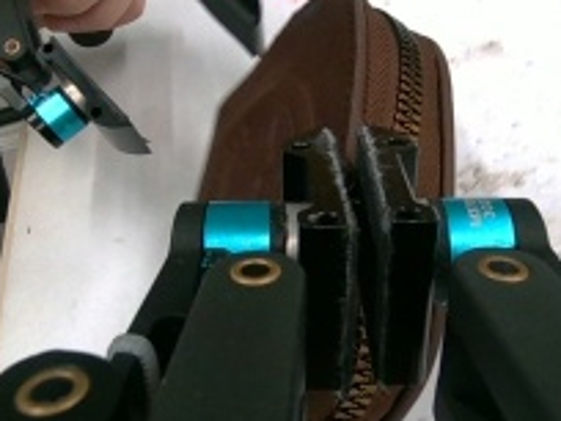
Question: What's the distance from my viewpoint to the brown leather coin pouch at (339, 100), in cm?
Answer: The camera is 13.1 cm from the brown leather coin pouch at (339, 100).

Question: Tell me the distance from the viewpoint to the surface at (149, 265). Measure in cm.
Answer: 21.3 cm from the camera.

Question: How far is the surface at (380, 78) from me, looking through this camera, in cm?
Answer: I'd estimate 13.3 cm.

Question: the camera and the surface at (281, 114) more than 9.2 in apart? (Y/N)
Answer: N

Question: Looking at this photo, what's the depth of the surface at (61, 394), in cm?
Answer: It's roughly 6.1 cm from the lens.

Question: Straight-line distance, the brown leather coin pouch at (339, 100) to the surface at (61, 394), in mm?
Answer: Looks like 90 mm.

